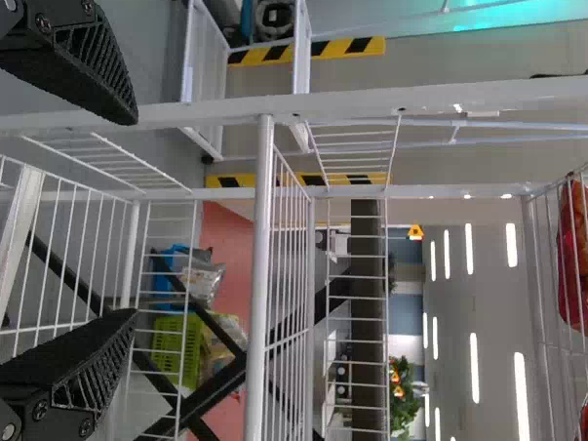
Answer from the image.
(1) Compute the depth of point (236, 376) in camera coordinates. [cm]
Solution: Its depth is about 61.5 cm.
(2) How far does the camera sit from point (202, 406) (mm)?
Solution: Approximately 592 mm.
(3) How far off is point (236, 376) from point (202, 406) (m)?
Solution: It's about 0.067 m.
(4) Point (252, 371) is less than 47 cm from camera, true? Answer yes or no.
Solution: Yes.
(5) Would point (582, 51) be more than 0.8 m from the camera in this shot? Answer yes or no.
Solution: Yes.
